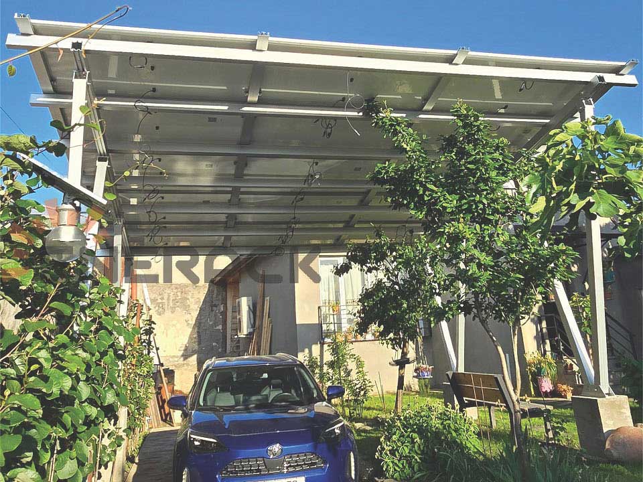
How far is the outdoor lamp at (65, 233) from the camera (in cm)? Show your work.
Edges: (64, 203), (64, 262)
Actual size ≈ 37.6 cm
Size in the image = 262 − 203 = 59 px
Focal length ≈ 510 px
Depth = focal length × actual size ÷ size in the image = 510 × 37.6 ÷ 59 = 325.0 cm
